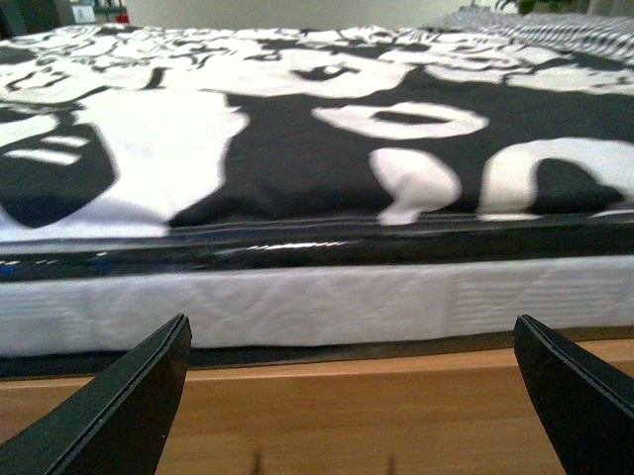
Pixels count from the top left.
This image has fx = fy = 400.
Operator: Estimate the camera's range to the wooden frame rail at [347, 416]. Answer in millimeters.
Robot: 216mm or so.
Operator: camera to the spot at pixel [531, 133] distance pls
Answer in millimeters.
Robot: 251mm or so.
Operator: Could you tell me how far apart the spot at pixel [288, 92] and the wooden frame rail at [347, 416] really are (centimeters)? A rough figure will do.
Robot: Roughly 27cm.
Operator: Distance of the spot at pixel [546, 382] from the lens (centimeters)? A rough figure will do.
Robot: I'd estimate 9cm.
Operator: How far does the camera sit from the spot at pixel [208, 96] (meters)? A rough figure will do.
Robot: Maybe 0.33m.
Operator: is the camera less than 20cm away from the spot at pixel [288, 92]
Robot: nope
